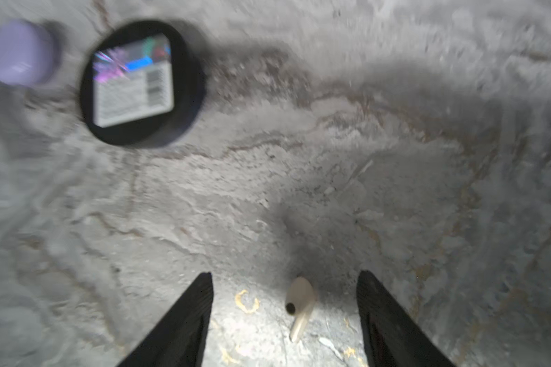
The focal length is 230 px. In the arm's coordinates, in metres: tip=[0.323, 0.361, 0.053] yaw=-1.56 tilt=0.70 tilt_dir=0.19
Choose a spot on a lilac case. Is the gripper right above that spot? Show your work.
Lilac case: pixel (19, 53)
Where the gripper would land: (298, 264)
Gap right in the picture ≈ -0.213 m
Gap up in the picture ≈ 0.135 m
Picture right, in the arm's axes = (cos(yaw), sin(yaw)) = (cos(-1.56), sin(-1.56)) = (0.011, -1.000)
Picture up, in the arm's axes = (-sin(yaw), cos(yaw)) = (1.000, 0.011)
Move = gap right × picture right + gap up × picture up = -0.213 × (0.011, -1.000) + 0.135 × (1.000, 0.011) = (0.133, 0.214) m
Goal = tip + move = (0.323, 0.361) + (0.133, 0.214) = (0.456, 0.575) m
Distance to move = √(0.133² + 0.214²) = 0.252 m
Lined up (within 0.02 m)? 0.252 ≥ 0.02, so no
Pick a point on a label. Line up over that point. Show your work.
Label: pixel (136, 83)
Where the gripper would land: (298, 264)
Gap right in the picture ≈ -0.102 m
Gap up in the picture ≈ 0.101 m
Picture right, in the arm's axes = (cos(yaw), sin(yaw)) = (cos(-1.56), sin(-1.56)) = (0.011, -1.000)
Picture up, in the arm's axes = (-sin(yaw), cos(yaw)) = (1.000, 0.011)
Move = gap right × picture right + gap up × picture up = -0.102 × (0.011, -1.000) + 0.101 × (1.000, 0.011) = (0.100, 0.103) m
Goal = tip + move = (0.323, 0.361) + (0.100, 0.103) = (0.423, 0.464) m
Distance to move = √(0.100² + 0.103²) = 0.144 m
Lined up already (within 0.02 m)? 0.144 ≥ 0.02, so no
